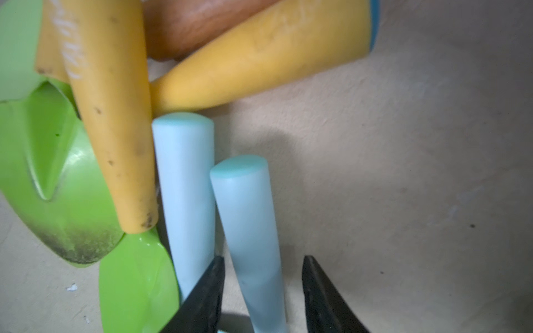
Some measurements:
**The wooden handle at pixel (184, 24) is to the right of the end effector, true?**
no

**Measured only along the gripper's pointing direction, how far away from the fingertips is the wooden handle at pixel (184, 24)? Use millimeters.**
29mm

